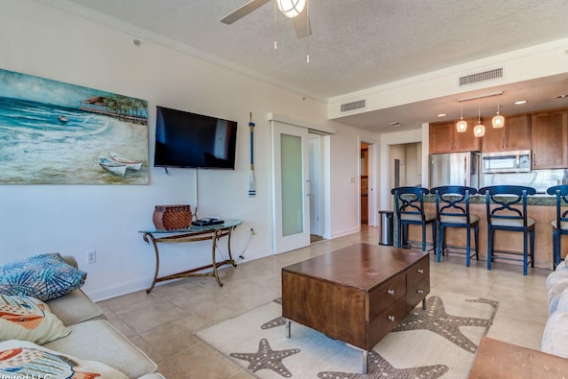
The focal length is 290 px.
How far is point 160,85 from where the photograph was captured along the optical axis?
3.19 metres

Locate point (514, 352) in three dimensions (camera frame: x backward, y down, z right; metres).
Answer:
(-0.92, 0.51, 0.72)

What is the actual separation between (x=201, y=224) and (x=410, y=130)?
5.61 meters

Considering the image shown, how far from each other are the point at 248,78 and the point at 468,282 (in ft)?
12.3

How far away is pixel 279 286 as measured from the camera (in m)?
3.11

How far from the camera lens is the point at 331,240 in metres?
5.54

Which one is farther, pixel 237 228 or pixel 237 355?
pixel 237 228

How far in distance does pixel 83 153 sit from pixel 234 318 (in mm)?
2009

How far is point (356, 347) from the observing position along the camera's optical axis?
1.67 metres

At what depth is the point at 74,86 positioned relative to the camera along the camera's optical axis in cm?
256

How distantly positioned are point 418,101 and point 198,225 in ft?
12.3

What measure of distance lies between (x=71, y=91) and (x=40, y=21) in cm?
60

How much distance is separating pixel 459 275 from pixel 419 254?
139cm

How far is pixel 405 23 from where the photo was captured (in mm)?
3020

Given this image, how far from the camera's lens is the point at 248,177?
411cm

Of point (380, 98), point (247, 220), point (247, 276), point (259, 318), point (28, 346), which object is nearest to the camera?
point (28, 346)

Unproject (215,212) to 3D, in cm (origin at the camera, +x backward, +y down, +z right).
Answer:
(-370, 30, -89)

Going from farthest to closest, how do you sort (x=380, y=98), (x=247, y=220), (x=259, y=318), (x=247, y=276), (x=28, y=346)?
(x=380, y=98) > (x=247, y=220) > (x=247, y=276) > (x=259, y=318) > (x=28, y=346)

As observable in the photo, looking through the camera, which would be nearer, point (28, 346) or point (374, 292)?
point (28, 346)

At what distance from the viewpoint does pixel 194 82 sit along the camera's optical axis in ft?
11.5

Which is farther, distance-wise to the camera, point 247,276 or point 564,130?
point 564,130

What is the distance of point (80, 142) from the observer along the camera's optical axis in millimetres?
2575

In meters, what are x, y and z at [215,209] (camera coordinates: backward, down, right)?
(-3.71, 0.26, -0.89)
